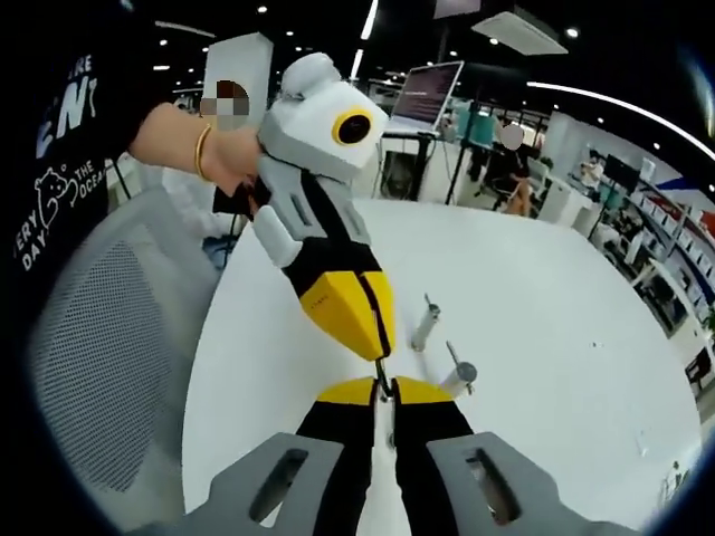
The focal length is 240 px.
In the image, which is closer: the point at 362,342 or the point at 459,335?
the point at 362,342

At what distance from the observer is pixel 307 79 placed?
109 millimetres

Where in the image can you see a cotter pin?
(383, 383)

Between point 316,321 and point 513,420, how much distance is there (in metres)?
0.23

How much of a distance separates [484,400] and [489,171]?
2.40m

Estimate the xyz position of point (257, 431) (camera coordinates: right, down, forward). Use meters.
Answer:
(-0.100, 0.138, 0.153)

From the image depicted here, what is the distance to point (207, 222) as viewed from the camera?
651mm

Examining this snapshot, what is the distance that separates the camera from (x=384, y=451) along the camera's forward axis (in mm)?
158

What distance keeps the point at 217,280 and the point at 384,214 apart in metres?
0.35

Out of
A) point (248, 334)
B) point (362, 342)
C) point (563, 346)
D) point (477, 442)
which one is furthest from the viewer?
point (563, 346)

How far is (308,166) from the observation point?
14.1 centimetres

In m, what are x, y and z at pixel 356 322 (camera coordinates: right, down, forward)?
(-0.007, 0.024, 0.111)

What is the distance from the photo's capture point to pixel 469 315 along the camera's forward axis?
0.969 ft

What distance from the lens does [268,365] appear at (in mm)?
207

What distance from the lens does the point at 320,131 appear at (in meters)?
0.12

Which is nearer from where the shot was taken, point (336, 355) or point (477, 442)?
point (477, 442)

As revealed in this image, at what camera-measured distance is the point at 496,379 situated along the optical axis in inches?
8.68

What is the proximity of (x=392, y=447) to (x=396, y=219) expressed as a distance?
0.41 m
